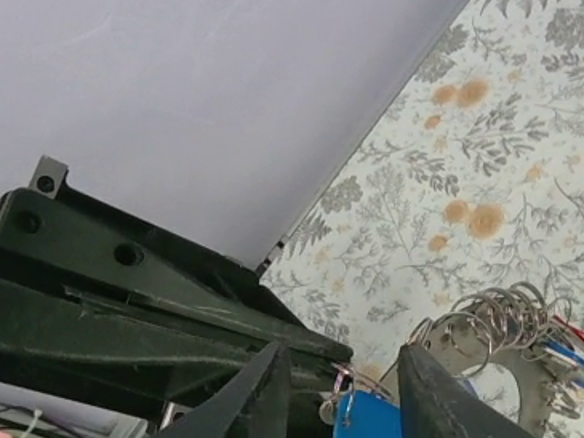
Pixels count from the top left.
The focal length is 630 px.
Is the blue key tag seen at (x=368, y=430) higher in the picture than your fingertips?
no

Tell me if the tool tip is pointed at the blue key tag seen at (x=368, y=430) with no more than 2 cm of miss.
no

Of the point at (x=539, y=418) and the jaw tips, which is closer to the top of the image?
the jaw tips

